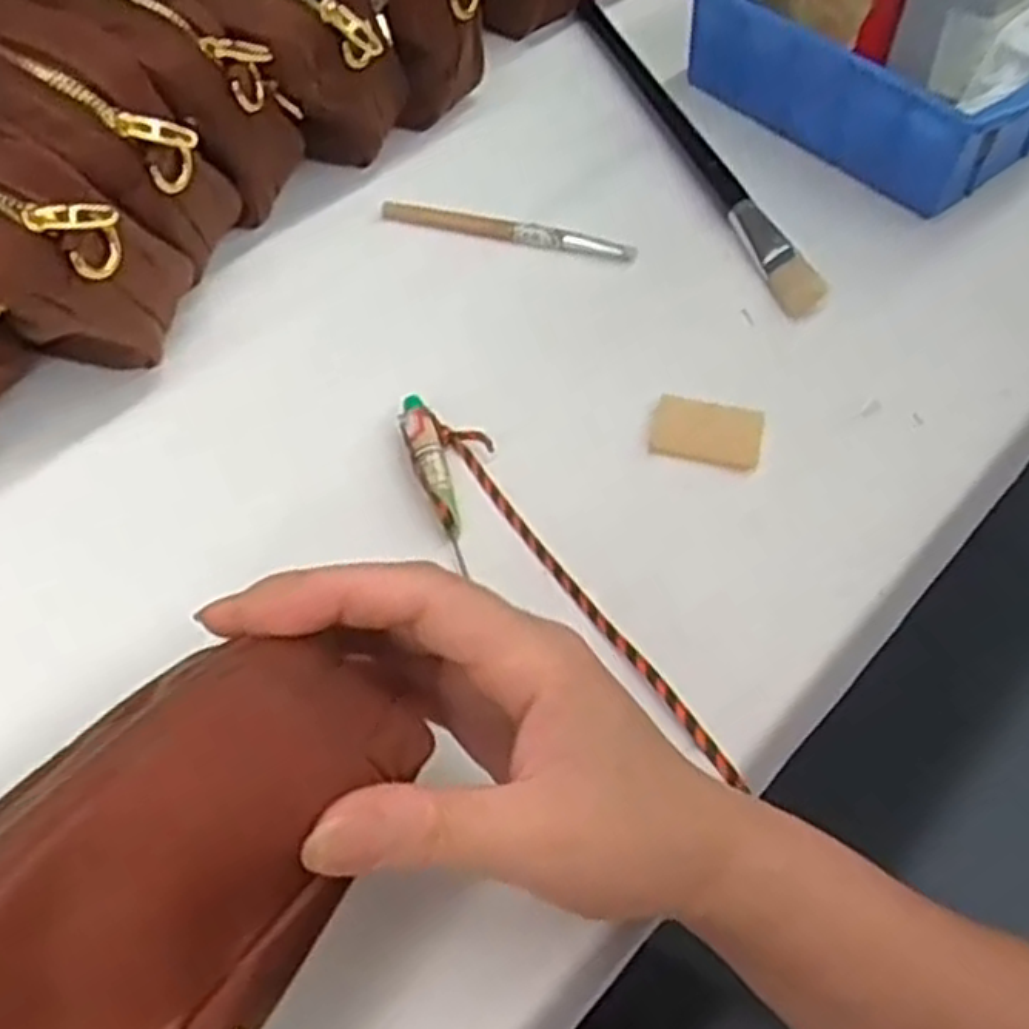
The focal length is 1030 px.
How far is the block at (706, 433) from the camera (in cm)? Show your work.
Opposite edges: (649, 421), (762, 443)
True size across the view ≈ 5.0 cm
Apparent size = √((762 − 649)² + (443 − 421)²) = 115 px
Distance from the camera = focal length × true size / apparent size = 1030 × 5.0 / 115 = 44.8 cm
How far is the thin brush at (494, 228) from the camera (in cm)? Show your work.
Opposite edges: (380, 207), (636, 254)
True size across the view ≈ 13.2 cm
Apparent size = √((636 − 380)² + (254 − 207)²) = 260 px
Distance from the camera = focal length × true size / apparent size = 1030 × 13.2 / 260 = 52.3 cm
